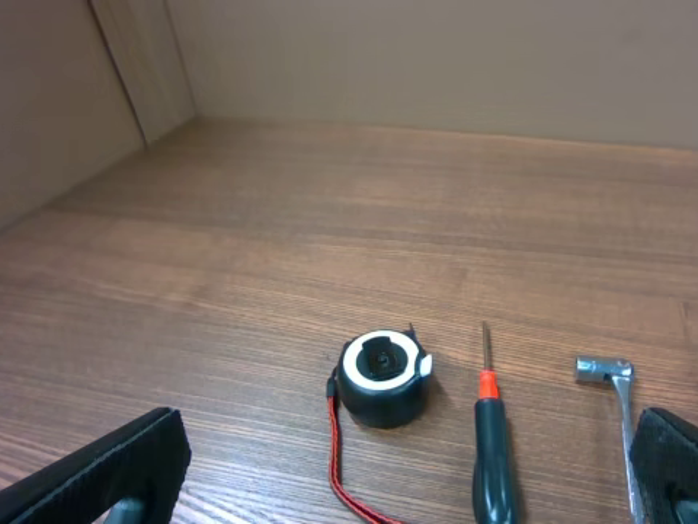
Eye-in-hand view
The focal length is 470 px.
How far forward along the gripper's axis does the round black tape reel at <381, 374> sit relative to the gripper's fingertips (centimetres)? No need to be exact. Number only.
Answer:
14
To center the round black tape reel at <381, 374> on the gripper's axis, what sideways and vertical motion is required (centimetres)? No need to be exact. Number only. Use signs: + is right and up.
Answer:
-2, -10
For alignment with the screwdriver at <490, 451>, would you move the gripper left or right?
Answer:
right
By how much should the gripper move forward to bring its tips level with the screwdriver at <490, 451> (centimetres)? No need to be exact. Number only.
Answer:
10
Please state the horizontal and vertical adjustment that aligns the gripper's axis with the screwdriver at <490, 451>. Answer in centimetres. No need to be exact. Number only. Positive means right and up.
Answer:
4, -12
